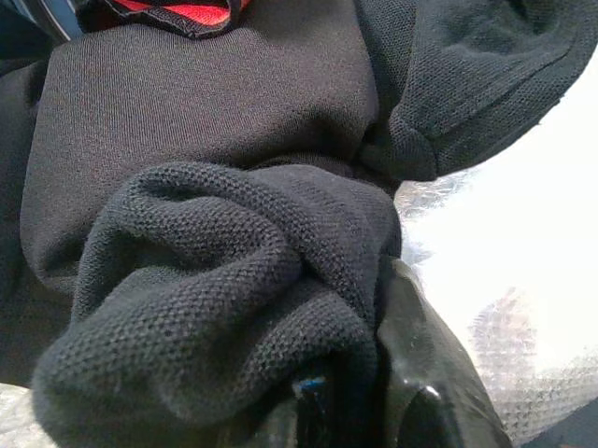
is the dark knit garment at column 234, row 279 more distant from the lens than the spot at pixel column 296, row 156 No.
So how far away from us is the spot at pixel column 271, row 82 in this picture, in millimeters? 108 mm.
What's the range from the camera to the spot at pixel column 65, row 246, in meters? 0.092 m.
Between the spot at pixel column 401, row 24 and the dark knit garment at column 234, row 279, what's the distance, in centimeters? 10.9 cm.
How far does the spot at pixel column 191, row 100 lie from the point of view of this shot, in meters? 0.102 m.
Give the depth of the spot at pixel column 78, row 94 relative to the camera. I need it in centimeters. 10.5 cm.
